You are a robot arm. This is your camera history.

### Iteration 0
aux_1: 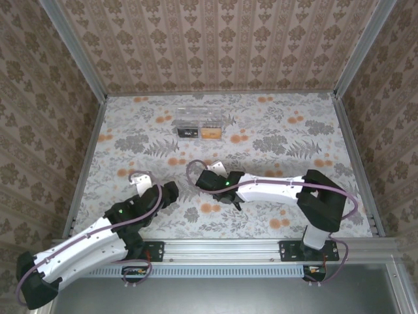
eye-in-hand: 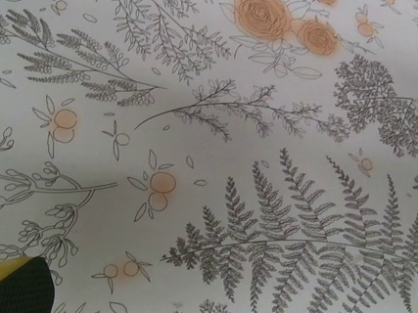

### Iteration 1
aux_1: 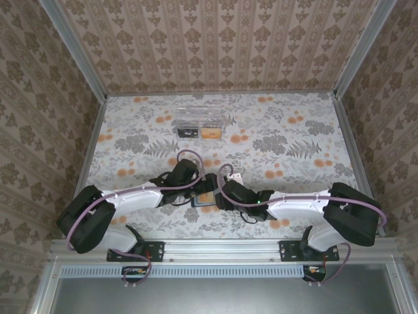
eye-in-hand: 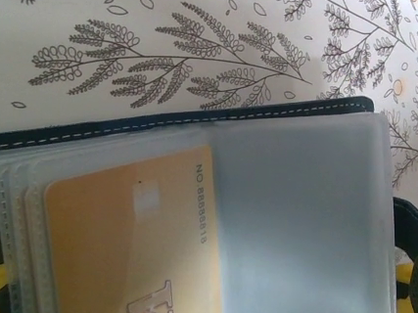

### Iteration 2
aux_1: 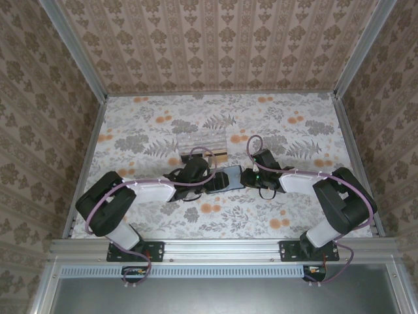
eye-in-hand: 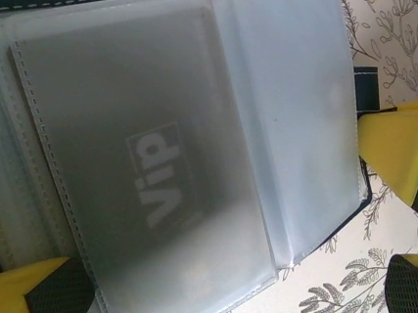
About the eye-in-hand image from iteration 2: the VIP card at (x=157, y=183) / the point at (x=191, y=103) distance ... 24 mm
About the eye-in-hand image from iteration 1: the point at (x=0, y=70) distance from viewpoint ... 99 mm
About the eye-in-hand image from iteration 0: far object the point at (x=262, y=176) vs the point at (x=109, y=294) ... the point at (x=262, y=176)
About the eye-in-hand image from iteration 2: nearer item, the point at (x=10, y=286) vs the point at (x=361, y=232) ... the point at (x=10, y=286)
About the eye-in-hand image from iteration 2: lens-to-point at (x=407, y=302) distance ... 83 mm
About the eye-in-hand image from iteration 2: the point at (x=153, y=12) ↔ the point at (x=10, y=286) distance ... 71 mm
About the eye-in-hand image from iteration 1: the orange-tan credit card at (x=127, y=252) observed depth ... 104 mm
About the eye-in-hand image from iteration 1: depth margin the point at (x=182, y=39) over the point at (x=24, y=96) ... 24 mm
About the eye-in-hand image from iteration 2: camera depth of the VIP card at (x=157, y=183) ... 102 mm
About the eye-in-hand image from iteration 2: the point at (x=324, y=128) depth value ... 142 mm
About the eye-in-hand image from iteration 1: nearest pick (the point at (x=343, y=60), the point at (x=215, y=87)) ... the point at (x=215, y=87)
